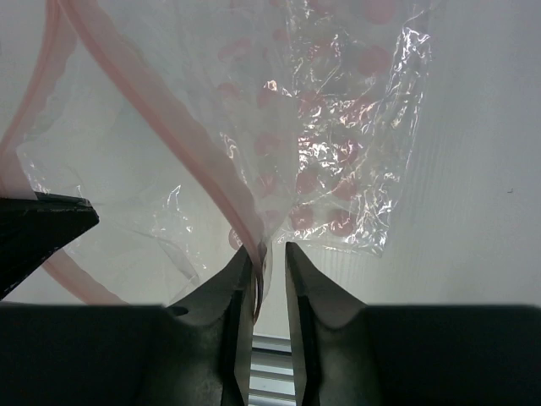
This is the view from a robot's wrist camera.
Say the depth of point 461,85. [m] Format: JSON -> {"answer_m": 0.291}
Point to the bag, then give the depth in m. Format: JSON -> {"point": [338, 143], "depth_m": 0.319}
